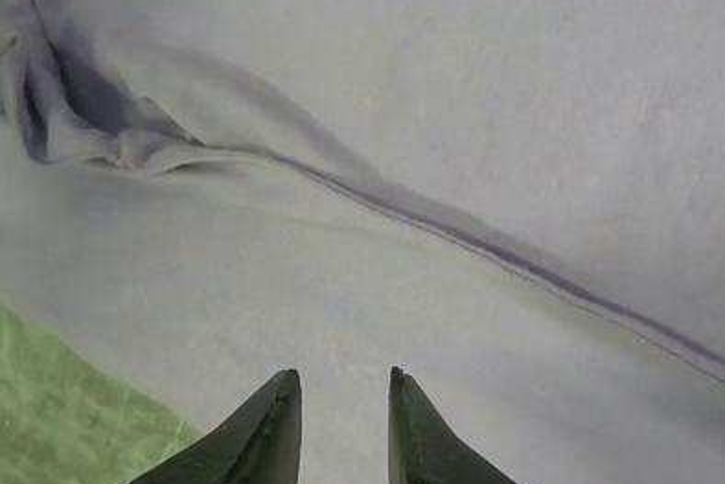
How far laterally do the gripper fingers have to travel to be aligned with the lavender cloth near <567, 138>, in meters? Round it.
0.06 m right
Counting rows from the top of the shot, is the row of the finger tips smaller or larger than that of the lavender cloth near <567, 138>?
larger
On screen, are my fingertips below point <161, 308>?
yes
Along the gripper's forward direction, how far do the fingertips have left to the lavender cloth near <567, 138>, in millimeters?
~67 mm
